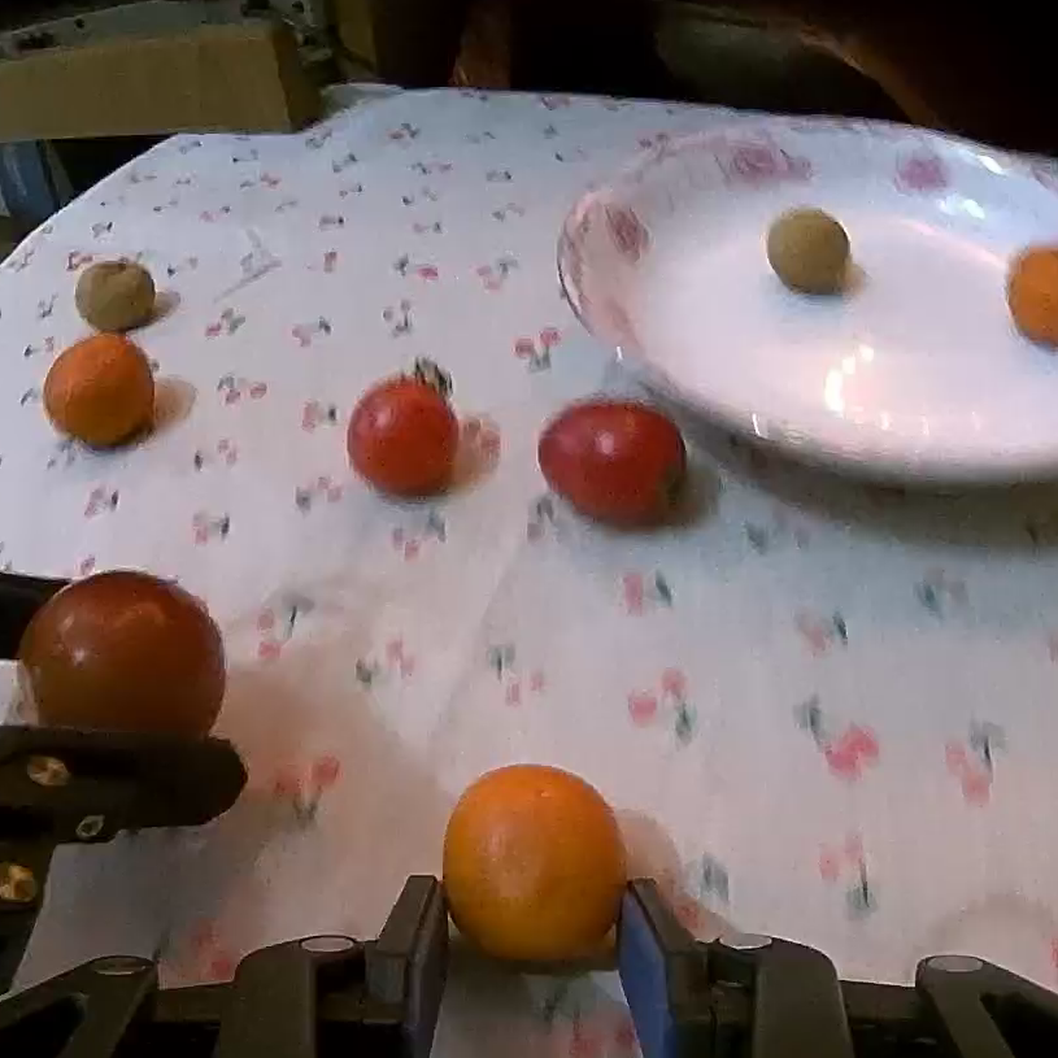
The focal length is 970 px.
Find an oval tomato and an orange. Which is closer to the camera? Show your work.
Oval tomato: at (613, 460), depth ≈ 21.1 cm
Orange: at (534, 853), depth ≈ 13.6 cm
Comparison: 13.6 < 21.1
Closer to the camera: orange
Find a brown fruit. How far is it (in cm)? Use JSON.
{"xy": [123, 648], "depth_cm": 16.0}
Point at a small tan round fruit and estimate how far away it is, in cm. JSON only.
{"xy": [808, 243], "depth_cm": 25.5}
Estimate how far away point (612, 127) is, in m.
0.361
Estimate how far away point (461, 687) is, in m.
0.204
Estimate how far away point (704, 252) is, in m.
0.277
